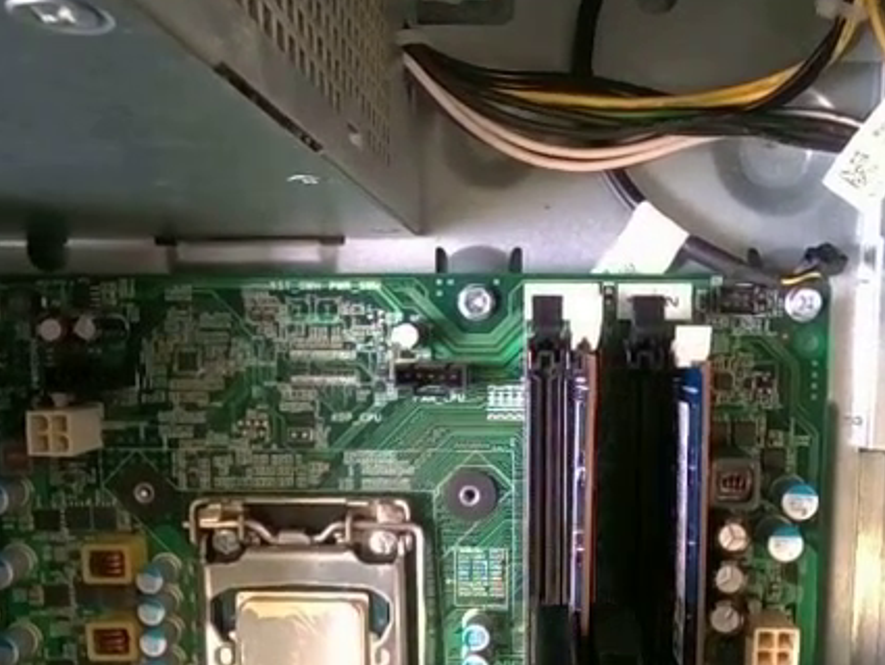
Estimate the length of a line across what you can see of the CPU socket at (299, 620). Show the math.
Actual span ~ 5.0 cm
Edge pixels: (206, 629), (423, 609)
Apparent span = sqrt((423 - 206)**2 + (629 - 609)**2) = 218 px
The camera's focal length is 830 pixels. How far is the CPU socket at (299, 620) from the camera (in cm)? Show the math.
Distance = focal length * actual span / apparent span = 830 * 5.0 / 218 = 19.0 cm
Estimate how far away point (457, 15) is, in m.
0.185
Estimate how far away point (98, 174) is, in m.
0.112
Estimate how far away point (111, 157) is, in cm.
10.1
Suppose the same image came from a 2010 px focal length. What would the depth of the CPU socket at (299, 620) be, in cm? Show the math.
Distance = focal length * actual span / apparent span = 2010 * 5.0 / 218 = 46.1 cm
